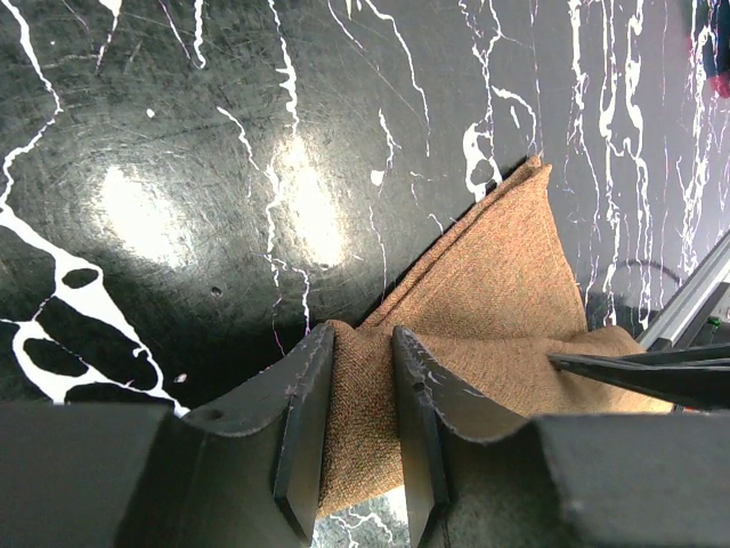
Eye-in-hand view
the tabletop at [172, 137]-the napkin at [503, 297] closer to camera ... The tabletop
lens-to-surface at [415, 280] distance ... 17.7 cm
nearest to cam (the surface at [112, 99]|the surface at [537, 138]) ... The surface at [112, 99]
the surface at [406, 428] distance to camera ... 10.6 cm
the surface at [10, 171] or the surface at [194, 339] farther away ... The surface at [194, 339]
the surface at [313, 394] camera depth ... 9.6 cm
